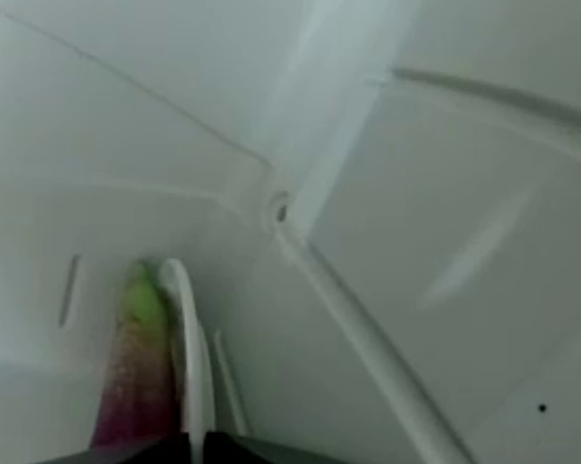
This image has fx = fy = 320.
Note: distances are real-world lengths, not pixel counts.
Straight-line distance, point [64, 304] to point [467, 115]: 209 mm.
Between point [467, 115] and point [49, 416], the one closer to the camera is point [467, 115].
The camera sees point [64, 304] at a depth of 157 mm.
The camera's distance to point [319, 429] comes out to 94 mm.
Point [3, 420] has a depth from the camera of 122 mm.
From the viewpoint of this photo, point [397, 238] is 96 mm away.
The camera sees point [433, 195] at a depth of 90 mm.
Measured in 3D, the distance from point [3, 420] to point [319, 429] is 192 mm.
